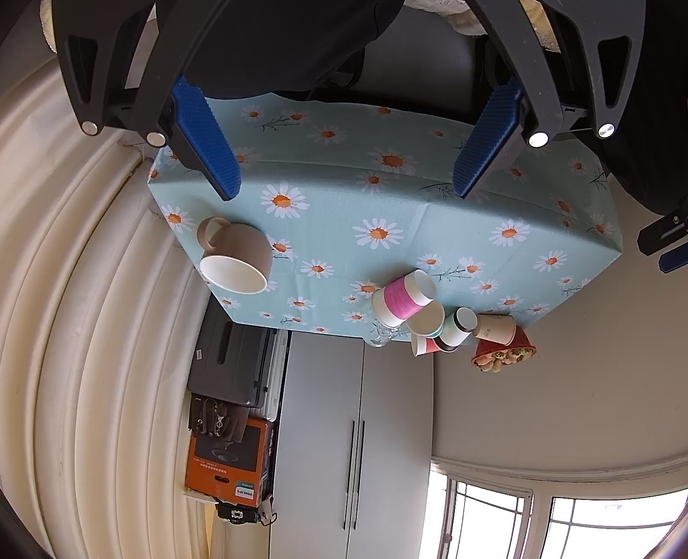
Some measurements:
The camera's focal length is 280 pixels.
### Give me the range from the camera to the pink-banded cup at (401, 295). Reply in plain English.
41.4 centimeters.

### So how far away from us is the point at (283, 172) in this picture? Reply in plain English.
Looks like 29.9 centimeters.

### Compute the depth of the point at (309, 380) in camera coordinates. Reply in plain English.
Maybe 169.8 centimeters.

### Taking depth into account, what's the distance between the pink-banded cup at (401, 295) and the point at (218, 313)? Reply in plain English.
approx 119.5 centimeters

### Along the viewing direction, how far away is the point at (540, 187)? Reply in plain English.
Maybe 34.4 centimeters.

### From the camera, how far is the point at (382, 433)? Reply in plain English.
Its depth is about 155.4 centimeters.

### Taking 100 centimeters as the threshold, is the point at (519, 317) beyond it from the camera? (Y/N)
N

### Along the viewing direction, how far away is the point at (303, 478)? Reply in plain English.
Its depth is about 136.7 centimeters.

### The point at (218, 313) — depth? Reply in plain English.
It's about 133.3 centimeters away.

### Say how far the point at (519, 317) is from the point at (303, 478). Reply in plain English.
Around 155.3 centimeters, point to point.

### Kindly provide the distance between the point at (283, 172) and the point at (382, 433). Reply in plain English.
They're about 170.9 centimeters apart.

